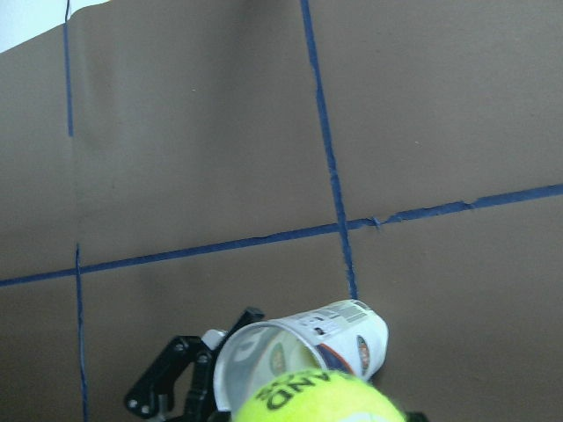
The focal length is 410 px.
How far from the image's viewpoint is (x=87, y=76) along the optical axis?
2.076ft

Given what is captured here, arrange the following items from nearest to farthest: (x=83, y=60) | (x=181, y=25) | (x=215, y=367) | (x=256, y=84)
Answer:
1. (x=215, y=367)
2. (x=256, y=84)
3. (x=181, y=25)
4. (x=83, y=60)

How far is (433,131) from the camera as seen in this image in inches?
16.83

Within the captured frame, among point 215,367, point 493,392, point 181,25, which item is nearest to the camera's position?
point 215,367

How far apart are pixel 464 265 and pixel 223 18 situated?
428mm

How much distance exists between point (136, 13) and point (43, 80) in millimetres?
206

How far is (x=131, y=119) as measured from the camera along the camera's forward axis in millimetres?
589

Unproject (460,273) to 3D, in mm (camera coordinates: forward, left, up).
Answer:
(404, -177, -64)

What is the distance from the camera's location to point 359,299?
440mm

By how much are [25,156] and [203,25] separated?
0.374 m

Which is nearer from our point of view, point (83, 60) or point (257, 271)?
point (257, 271)

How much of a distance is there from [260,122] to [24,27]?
69.5 centimetres

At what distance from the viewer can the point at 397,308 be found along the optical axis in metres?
0.423

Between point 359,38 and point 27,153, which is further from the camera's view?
point 27,153

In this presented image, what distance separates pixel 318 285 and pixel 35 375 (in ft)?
1.553

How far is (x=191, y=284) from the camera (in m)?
0.523

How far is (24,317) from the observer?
2.084 feet

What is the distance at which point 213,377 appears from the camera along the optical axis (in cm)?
26.2

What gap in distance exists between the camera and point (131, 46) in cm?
60.3

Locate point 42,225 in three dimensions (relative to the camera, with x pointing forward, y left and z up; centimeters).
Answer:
(63.9, 37.7, -2.5)

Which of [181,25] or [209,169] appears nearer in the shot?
[209,169]

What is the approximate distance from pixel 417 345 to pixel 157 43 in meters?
0.521

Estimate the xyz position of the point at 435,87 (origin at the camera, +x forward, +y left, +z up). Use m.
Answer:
(0.431, -0.162, 0.130)
